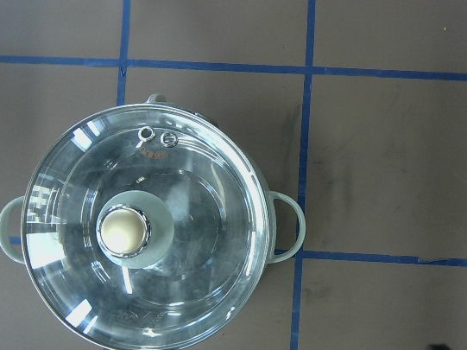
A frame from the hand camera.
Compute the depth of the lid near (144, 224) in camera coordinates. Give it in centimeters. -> About 32.8cm
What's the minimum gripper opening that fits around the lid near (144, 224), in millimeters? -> About 238mm
